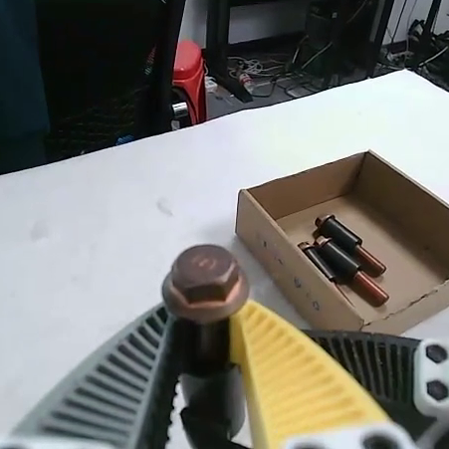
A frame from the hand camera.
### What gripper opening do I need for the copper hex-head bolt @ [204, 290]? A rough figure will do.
Maybe 2 cm.

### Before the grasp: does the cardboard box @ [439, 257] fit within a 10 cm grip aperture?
No

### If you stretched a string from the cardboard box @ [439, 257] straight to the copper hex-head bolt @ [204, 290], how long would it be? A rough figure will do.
Roughly 36 cm in a straight line.

